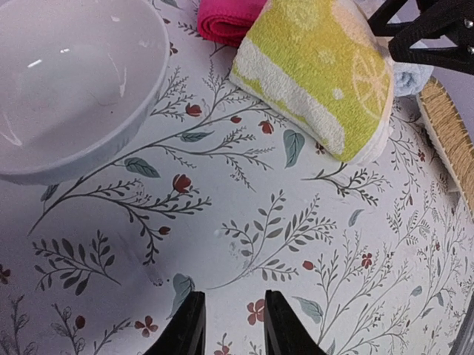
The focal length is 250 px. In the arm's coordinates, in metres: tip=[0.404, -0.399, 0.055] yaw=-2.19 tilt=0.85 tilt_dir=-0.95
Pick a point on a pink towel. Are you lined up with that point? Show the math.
Pink towel: at (224, 20)
Spot straight below the gripper: (206, 289)
Gap right in the image ≈ -0.002 m
Gap up in the image ≈ 0.189 m
Image right, in the arm's axes = (cos(yaw), sin(yaw)) = (cos(-2.19), sin(-2.19)) = (-0.580, -0.814)
Image up, in the arm's axes = (-sin(yaw), cos(yaw)) = (0.814, -0.580)
Move = gap right * image right + gap up * image up = -0.002 * (-0.580, -0.814) + 0.189 * (0.814, -0.580) = (0.155, -0.108) m
New position = tip + move = (0.404, -0.399) + (0.155, -0.108) = (0.559, -0.507) m
Length of the move = sqrt(0.155^2 + (-0.108)^2) = 0.189 m
Lined up (within 0.02 m)? 0.189 >= 0.02, so no
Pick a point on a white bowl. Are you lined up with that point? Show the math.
White bowl: at (83, 62)
Spot straight below the gripper: (206, 289)
Gap right in the image ≈ -0.090 m
Gap up in the image ≈ 0.123 m
Image right, in the arm's axes = (cos(yaw), sin(yaw)) = (cos(-2.19), sin(-2.19)) = (-0.580, -0.814)
Image up, in the arm's axes = (-sin(yaw), cos(yaw)) = (0.814, -0.580)
Move = gap right * image right + gap up * image up = -0.090 * (-0.580, -0.814) + 0.123 * (0.814, -0.580) = (0.152, 0.002) m
New position = tip + move = (0.404, -0.399) + (0.152, 0.002) = (0.556, -0.397) m
Length of the move = sqrt(0.152^2 + 0.002^2) = 0.152 m
Lined up (within 0.02 m)? 0.152 >= 0.02, so no
